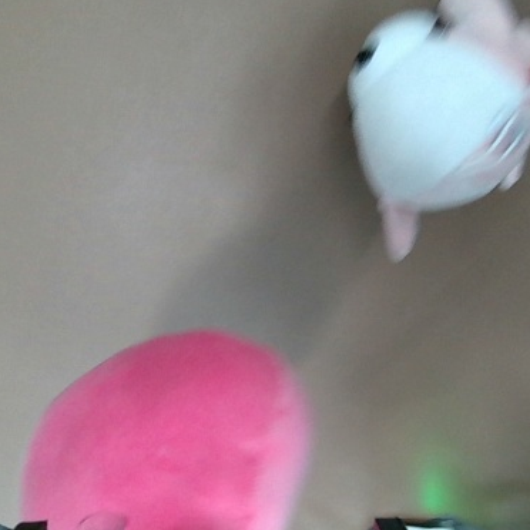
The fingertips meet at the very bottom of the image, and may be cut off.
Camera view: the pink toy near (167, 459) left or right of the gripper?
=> Left, as far as I can tell.
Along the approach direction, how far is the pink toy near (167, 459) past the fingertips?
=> Around 0.120 m to go.
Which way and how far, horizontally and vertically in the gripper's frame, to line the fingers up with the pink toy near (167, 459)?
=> Shift 0.030 m left and 0.023 m down.
